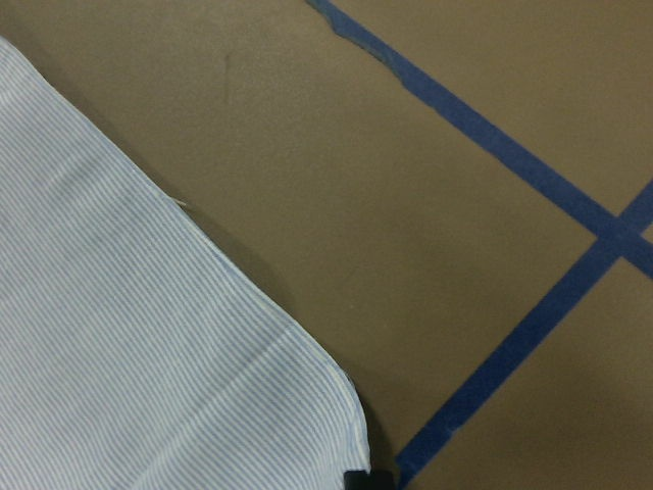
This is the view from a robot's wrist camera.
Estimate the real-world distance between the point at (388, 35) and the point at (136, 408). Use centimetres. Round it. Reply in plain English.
The estimated distance from the point at (136, 408) to the point at (388, 35) is 19 centimeters.

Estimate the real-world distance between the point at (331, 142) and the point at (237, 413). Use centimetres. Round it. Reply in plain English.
The estimated distance from the point at (237, 413) to the point at (331, 142) is 12 centimeters.

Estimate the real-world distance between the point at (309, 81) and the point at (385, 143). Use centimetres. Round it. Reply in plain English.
The estimated distance from the point at (385, 143) to the point at (309, 81) is 5 centimeters.

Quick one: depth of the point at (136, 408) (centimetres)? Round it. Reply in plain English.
From the lens, the point at (136, 408) is about 20 centimeters away.

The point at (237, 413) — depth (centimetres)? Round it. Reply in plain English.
From the lens, the point at (237, 413) is about 19 centimeters away.

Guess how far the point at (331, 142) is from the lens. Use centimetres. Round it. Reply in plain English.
The distance from the camera to the point at (331, 142) comes out to 20 centimeters.

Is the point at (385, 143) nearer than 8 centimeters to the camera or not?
No

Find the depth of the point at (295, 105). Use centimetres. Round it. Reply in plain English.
From the viewpoint of this photo, the point at (295, 105) is 21 centimeters away.

